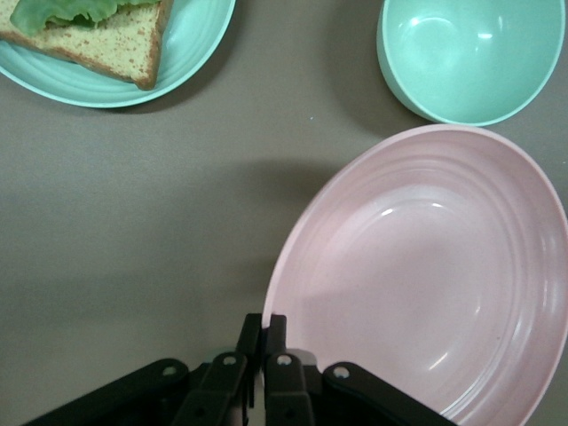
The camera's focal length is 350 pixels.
Find the green plate. Give the pixel, then the depth in inches. It may not be in the frame, in which case answer 'can't see it'.
Answer:
[191, 45], 10.2 in
How far does point [491, 239] lie from the point of view of this shot?
Answer:
7.8 in
Does the gap between the lens and point [395, 314] exceed 4 in?
Answer:
yes
Please compute the straight-line distance between point [385, 21] and the green bowl seen at [470, 53]. It may not be in the frame, in which case answer 'can't see it'.
Answer:
4.0 in
